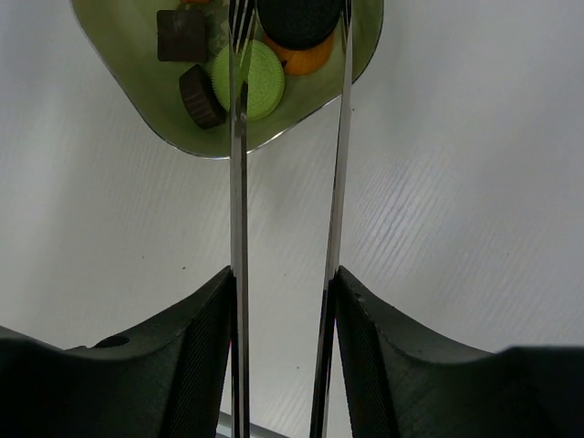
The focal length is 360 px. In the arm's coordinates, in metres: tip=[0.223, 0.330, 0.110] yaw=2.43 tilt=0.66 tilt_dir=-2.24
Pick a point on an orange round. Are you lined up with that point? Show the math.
Orange round: at (298, 63)
Spot straight below the gripper: (289, 221)
Offset right in the picture ~ 0.006 m
Offset up in the picture ~ 0.097 m
Picture right, in the arm's axes = (cos(yaw), sin(yaw)) = (cos(2.43), sin(2.43)) = (-0.757, 0.653)
Picture up, in the arm's axes = (-sin(yaw), cos(yaw)) = (-0.653, -0.757)
Move = offset right * picture right + offset up * picture up = 0.006 * (-0.757, 0.653) + 0.097 * (-0.653, -0.757) = (-0.068, -0.070) m
New position = tip + move = (0.223, 0.330) + (-0.068, -0.070) = (0.155, 0.260) m
Length of the move = sqrt((-0.068)**2 + (-0.070)**2) = 0.098 m
Lined up (within 0.02 m)? 0.098 >= 0.02, so no
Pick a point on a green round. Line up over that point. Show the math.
Green round: at (266, 79)
Spot straight below the gripper: (289, 221)
Offset right in the picture ~ -0.012 m
Offset up in the picture ~ 0.087 m
Picture right, in the arm's axes = (cos(yaw), sin(yaw)) = (cos(2.43), sin(2.43)) = (-0.757, 0.653)
Picture up, in the arm's axes = (-sin(yaw), cos(yaw)) = (-0.653, -0.757)
Move = offset right * picture right + offset up * picture up = -0.012 * (-0.757, 0.653) + 0.087 * (-0.653, -0.757) = (-0.048, -0.074) m
New position = tip + move = (0.223, 0.330) + (-0.048, -0.074) = (0.175, 0.256) m
Length of the move = sqrt((-0.048)**2 + (-0.074)**2) = 0.088 m
Lined up already (within 0.02 m)? 0.088 >= 0.02, so no
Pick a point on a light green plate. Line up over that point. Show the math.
Light green plate: at (120, 26)
Spot straight below the gripper: (289, 221)
Offset right in the picture ~ -0.095 m
Offset up in the picture ~ 0.116 m
Picture right, in the arm's axes = (cos(yaw), sin(yaw)) = (cos(2.43), sin(2.43)) = (-0.757, 0.653)
Picture up, in the arm's axes = (-sin(yaw), cos(yaw)) = (-0.653, -0.757)
Move = offset right * picture right + offset up * picture up = -0.095 * (-0.757, 0.653) + 0.116 * (-0.653, -0.757) = (-0.004, -0.150) m
New position = tip + move = (0.223, 0.330) + (-0.004, -0.150) = (0.219, 0.180) m
Length of the move = sqrt((-0.004)**2 + (-0.150)**2) = 0.150 m
Lined up already (within 0.02 m)? 0.150 >= 0.02, so no
